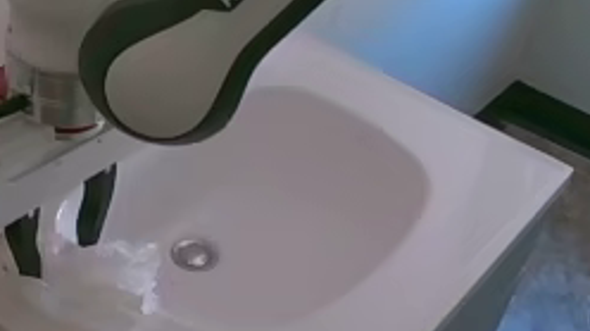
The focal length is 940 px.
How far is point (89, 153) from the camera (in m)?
0.754
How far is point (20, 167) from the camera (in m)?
0.698
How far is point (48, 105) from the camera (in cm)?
67.5
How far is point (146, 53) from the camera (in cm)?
54.3
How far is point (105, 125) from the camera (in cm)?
75.6
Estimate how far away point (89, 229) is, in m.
0.839
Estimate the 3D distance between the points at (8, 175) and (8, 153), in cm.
2.3
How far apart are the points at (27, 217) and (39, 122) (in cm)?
9.1
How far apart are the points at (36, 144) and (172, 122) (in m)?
0.167
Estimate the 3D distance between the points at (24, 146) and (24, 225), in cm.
8.6
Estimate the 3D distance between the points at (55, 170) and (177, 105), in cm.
20.2
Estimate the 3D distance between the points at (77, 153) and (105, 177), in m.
0.067
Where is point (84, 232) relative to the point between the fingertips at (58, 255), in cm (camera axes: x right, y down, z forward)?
2.1, -2.1, 1.3
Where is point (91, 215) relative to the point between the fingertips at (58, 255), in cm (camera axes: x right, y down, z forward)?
3.0, -3.6, -0.6
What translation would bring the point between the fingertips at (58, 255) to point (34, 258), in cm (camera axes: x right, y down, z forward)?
-1.1, 0.2, -4.8
